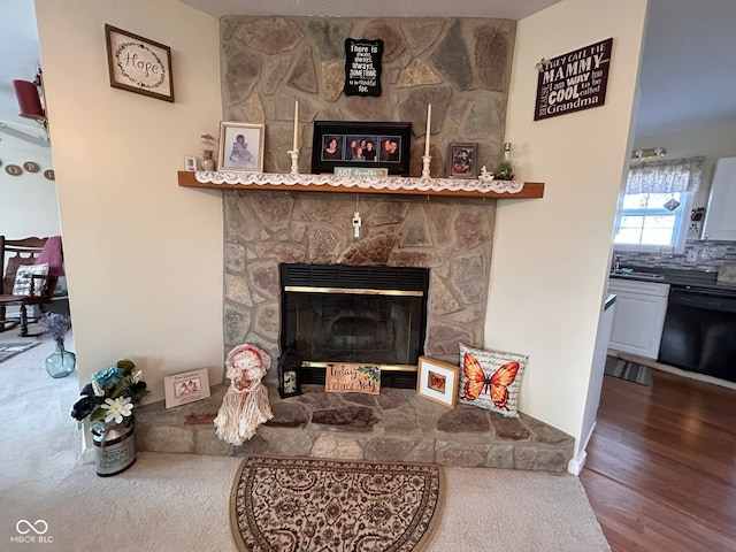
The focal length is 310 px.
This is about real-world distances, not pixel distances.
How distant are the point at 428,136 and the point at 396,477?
67.6 inches

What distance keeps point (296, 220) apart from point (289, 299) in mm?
509

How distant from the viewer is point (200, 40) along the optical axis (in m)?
1.67

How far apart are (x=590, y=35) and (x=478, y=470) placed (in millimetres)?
2180

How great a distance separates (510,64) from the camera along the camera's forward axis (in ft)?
5.52

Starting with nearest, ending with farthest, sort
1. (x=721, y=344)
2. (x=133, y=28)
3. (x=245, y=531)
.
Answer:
(x=245, y=531)
(x=133, y=28)
(x=721, y=344)

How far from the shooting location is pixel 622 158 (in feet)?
4.46

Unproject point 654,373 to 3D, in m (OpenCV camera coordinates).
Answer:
(2.68, 0.91, 2.85)

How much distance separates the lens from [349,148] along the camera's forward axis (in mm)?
1732

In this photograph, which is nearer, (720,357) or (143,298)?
(143,298)

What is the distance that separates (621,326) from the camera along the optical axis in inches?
123

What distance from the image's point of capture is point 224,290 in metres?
1.92

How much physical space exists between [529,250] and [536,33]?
3.67ft

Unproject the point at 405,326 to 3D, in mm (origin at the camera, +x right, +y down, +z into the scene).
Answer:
(246, 329, 2008)

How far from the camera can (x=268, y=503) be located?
135 cm

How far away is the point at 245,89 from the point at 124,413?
181 cm

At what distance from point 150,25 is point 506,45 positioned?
185 cm

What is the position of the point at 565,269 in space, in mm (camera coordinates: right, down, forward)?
(1015, -33, 1570)

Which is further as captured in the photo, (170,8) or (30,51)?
(30,51)

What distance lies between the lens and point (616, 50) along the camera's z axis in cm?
134

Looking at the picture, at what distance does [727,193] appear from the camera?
2811mm

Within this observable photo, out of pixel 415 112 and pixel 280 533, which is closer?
pixel 280 533

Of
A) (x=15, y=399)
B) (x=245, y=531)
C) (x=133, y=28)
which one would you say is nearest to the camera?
(x=245, y=531)
